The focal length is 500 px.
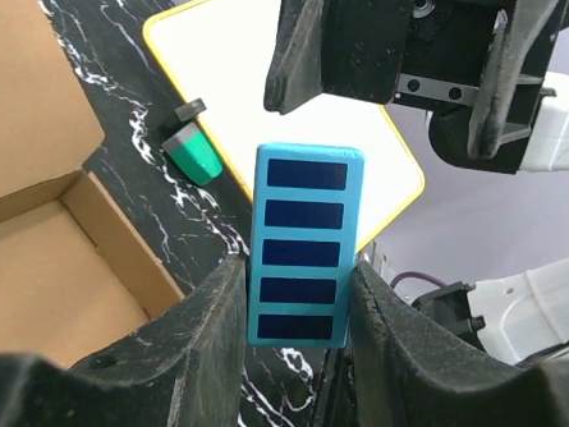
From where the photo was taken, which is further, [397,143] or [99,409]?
[397,143]

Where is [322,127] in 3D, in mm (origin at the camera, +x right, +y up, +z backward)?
(41, 91, -526)

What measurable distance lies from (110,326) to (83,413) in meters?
0.281

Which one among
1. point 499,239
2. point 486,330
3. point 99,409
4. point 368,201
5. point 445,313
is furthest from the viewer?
point 499,239

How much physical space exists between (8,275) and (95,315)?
0.055 m

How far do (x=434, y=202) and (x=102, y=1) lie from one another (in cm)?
49.0

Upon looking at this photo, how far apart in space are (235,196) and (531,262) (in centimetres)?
47.0

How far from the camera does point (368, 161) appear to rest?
1.787 feet

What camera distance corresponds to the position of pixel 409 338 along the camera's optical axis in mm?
86

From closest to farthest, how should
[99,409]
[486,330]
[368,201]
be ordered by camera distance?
[99,409], [486,330], [368,201]

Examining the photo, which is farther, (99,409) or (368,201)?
(368,201)

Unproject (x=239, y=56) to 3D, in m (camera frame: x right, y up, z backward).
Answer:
(-0.044, 0.155, -0.497)

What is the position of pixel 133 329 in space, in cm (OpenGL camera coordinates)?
(-9.5, -7.3, -32.2)

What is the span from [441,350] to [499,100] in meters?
0.112

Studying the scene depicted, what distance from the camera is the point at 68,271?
305mm

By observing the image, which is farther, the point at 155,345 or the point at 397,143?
the point at 397,143

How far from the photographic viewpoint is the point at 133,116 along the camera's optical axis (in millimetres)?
435

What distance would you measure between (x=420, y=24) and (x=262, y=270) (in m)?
0.159

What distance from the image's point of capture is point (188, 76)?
46.9 centimetres

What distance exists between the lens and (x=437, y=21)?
0.231 meters

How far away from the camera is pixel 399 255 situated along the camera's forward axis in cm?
76.2

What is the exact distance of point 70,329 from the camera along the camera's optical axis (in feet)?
0.942

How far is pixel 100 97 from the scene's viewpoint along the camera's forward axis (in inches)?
16.13
